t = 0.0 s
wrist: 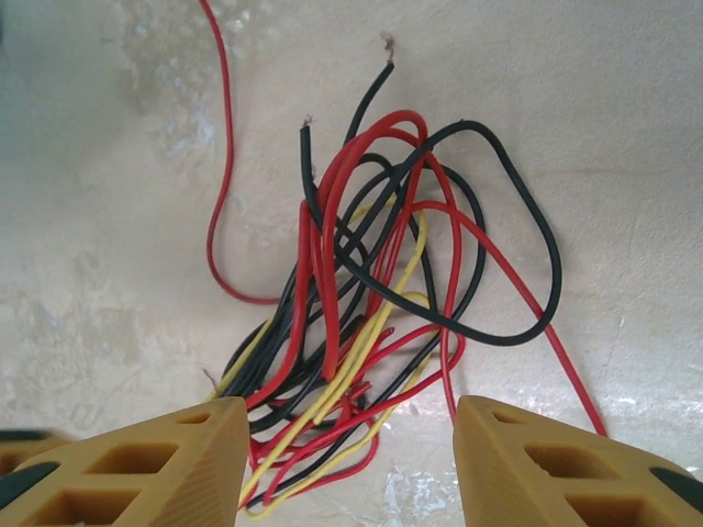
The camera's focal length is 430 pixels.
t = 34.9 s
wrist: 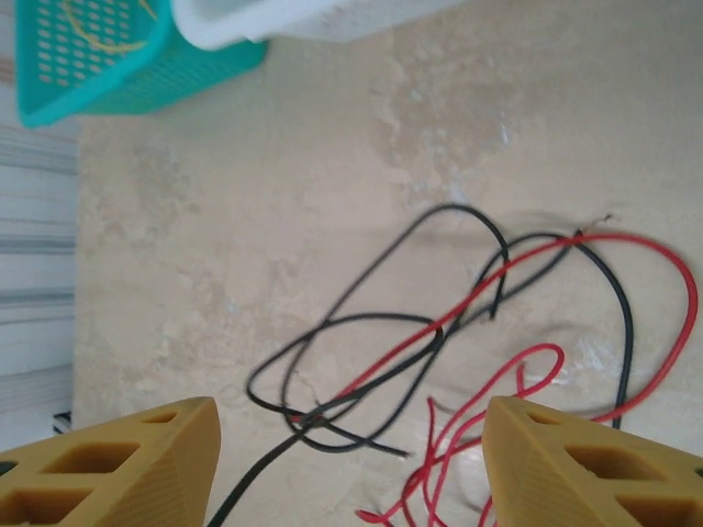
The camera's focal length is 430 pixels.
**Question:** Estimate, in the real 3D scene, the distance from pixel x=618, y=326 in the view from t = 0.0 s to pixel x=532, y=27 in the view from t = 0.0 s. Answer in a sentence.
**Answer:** It comes to 110 millimetres.

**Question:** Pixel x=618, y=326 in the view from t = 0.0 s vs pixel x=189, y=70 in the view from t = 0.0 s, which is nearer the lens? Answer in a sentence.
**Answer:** It's pixel x=618, y=326 in the view from t = 0.0 s.

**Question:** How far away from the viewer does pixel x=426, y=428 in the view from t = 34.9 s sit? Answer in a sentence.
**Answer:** The depth is 264 millimetres.

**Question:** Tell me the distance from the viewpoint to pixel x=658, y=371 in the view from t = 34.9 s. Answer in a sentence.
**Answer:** It's 192 millimetres away.

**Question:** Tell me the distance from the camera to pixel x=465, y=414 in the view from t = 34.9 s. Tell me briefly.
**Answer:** Somewhere near 248 millimetres.

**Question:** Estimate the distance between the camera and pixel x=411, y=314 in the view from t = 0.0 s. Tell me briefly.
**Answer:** Close to 190 millimetres.

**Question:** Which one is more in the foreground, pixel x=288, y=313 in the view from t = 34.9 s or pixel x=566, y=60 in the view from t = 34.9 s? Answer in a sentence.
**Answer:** It's pixel x=566, y=60 in the view from t = 34.9 s.

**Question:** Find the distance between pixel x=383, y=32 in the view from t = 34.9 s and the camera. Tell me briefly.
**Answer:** Approximately 280 millimetres.

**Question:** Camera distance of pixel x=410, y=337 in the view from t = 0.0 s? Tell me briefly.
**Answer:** Maybe 182 millimetres.

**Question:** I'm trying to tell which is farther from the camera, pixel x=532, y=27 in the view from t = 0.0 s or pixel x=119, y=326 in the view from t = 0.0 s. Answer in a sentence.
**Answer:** The more distant is pixel x=119, y=326 in the view from t = 0.0 s.

